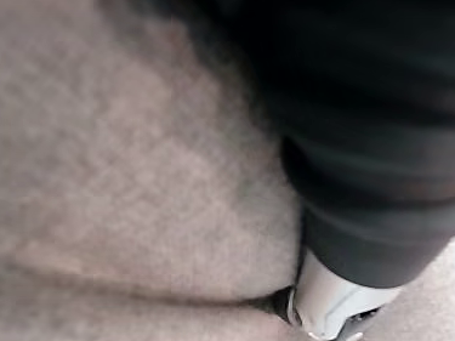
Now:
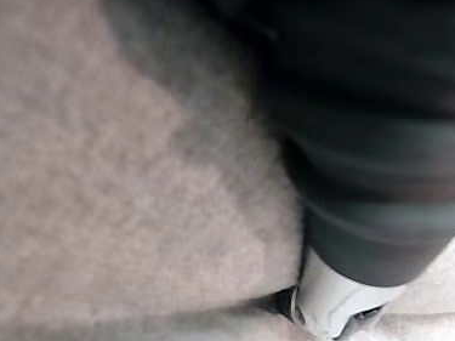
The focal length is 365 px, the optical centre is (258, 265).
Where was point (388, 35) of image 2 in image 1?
on the gripper
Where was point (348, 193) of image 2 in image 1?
on the gripper
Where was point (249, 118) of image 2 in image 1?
moved
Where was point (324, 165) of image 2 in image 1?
on the gripper
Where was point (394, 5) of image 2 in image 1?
on the gripper
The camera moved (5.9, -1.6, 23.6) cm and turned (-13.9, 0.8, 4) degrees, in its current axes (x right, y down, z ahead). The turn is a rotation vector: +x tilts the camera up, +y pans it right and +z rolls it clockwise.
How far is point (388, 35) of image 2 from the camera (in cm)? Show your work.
Match in image 1: it moves with the camera, so can't triangulate
Depth by eye ≈ 4.8 cm
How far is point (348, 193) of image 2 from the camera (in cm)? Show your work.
Match in image 1: it moves with the camera, so can't triangulate
Depth by eye ≈ 6.4 cm
